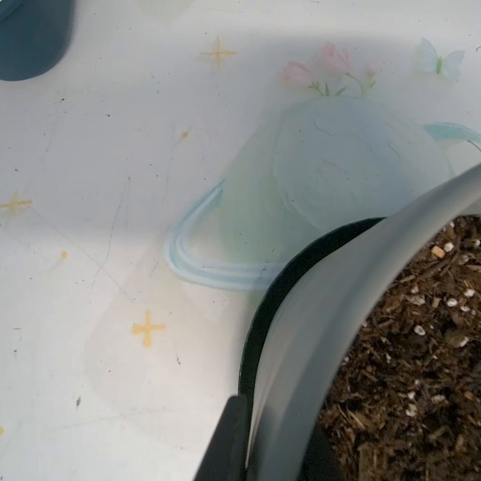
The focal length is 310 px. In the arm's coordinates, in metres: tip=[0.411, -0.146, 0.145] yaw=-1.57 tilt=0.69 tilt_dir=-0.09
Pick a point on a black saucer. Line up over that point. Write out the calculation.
Black saucer: pixel (263, 309)
Where the gripper would land: (254, 340)
Offset right in the picture ~ 0.006 m
Offset up in the picture ~ 0.020 m
Picture right, in the arm's axes = (cos(yaw), sin(yaw)) = (cos(-1.57), sin(-1.57)) = (0.001, -1.000)
Picture up, in the arm's axes = (-sin(yaw), cos(yaw)) = (1.000, 0.001)
Move = offset right * picture right + offset up * picture up = 0.006 * (0.001, -1.000) + 0.020 * (1.000, 0.001) = (0.020, -0.006) m
Target = tip + move = (0.411, -0.146) + (0.020, -0.006) = (0.431, -0.152) m
Length of the move = sqrt(0.020**2 + (-0.006)**2) = 0.021 m
Lined up before moving (within 0.02 m)? 0.021 >= 0.02, so no
